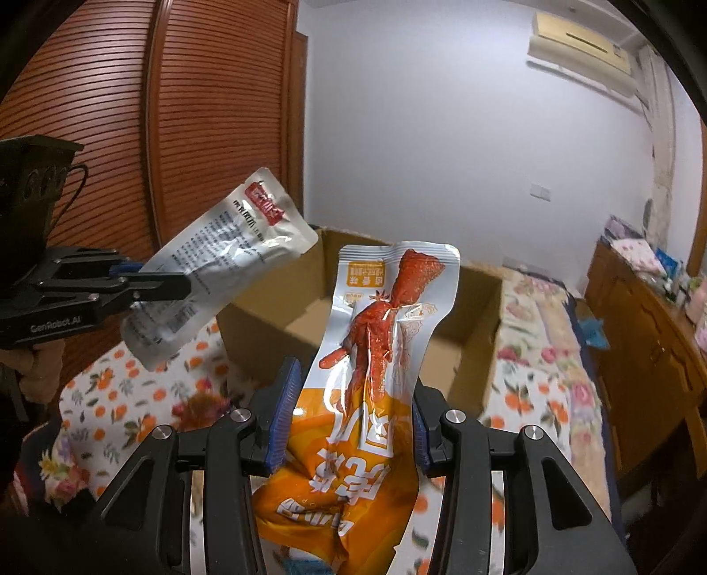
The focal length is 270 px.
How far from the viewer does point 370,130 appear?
5.949 feet

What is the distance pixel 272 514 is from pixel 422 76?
2193 millimetres

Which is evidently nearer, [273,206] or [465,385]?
[273,206]

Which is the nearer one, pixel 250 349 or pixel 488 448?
pixel 488 448

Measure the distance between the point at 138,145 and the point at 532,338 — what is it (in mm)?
1477

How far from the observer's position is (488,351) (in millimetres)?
227

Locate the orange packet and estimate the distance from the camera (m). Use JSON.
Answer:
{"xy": [376, 354], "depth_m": 0.114}

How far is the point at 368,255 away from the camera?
0.155 metres

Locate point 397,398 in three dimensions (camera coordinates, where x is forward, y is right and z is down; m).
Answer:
(0.100, 0.020, 0.041)

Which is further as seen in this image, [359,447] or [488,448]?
[359,447]

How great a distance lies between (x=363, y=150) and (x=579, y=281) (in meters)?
2.030

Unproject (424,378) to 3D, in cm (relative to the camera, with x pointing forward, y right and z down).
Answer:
(33.5, 10.2, 11.2)

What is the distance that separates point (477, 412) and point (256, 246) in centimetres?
19.7

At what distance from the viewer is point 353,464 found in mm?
86

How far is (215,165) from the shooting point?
0.849 metres

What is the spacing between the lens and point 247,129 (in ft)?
3.023

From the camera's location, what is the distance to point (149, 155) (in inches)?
23.31

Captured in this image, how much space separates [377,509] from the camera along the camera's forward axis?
77 millimetres
